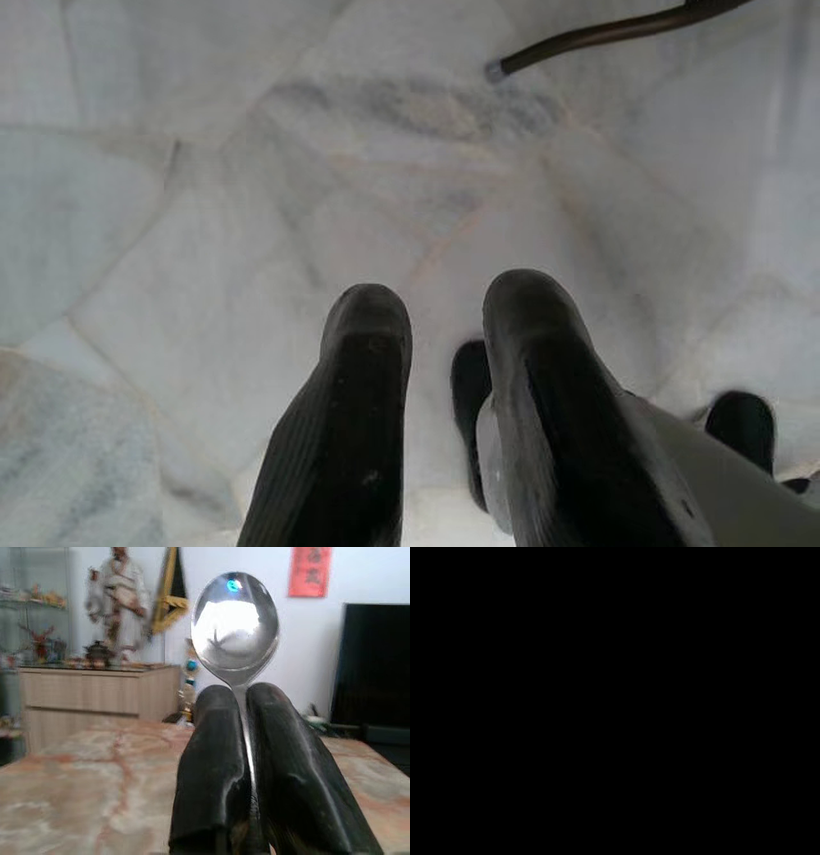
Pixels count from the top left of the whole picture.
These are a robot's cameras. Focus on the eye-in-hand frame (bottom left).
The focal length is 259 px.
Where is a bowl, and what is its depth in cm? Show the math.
Position in the image: (235, 629)
Edges: (207, 669), (263, 585)
Size in the image = sqrt((263 - 207)^2 + (669 - 585)^2) = 101 px
Actual size ≈ 4.6 cm
Depth = focal length * actual size / size in the image = 259 * 4.6 / 101 = 11.8 cm
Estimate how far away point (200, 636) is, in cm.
12.1
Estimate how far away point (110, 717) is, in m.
1.127
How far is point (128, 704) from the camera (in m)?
1.106
